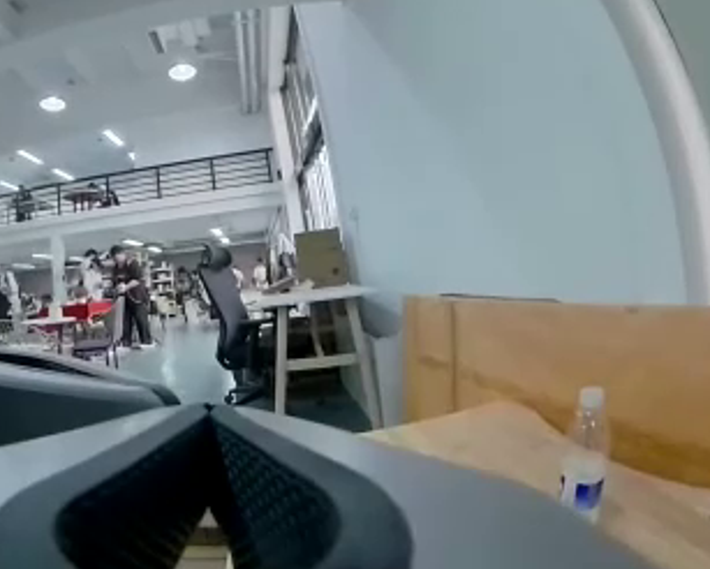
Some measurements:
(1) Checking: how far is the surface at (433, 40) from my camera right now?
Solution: 118.1 cm
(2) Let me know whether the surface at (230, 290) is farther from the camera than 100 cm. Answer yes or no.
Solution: yes
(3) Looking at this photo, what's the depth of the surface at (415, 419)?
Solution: 167.7 cm
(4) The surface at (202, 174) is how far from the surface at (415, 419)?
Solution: 405.0 cm
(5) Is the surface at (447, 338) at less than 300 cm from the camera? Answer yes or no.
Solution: yes
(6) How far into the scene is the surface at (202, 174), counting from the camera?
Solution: 425.1 cm
